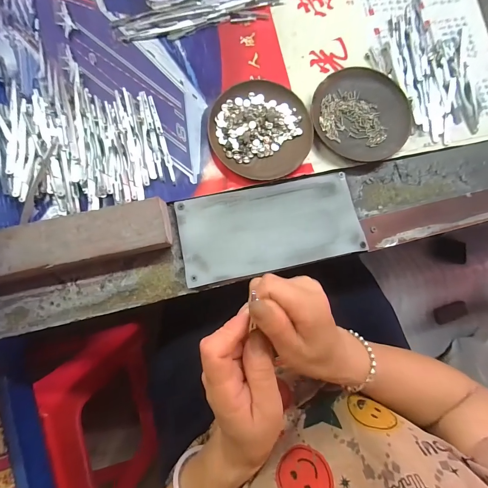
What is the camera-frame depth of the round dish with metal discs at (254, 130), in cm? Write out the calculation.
Edge pixels: (207, 131), (314, 132)
Real span across the view: about 12.2 cm
Apparent span = sqrt((314 - 207)^2 + (132 - 131)^2) = 107 px
Focal length: about 280 px
Depth = focal length * real span / apparent span = 280 * 12.2 / 107 = 31.9 cm
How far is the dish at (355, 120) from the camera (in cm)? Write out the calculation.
Edge pixels: (310, 114), (412, 114)
Real span across the view: about 12.1 cm
Apparent span = 412 - 310 = 102 px
Depth = focal length * real span / apparent span = 280 * 12.1 / 102 = 33.2 cm
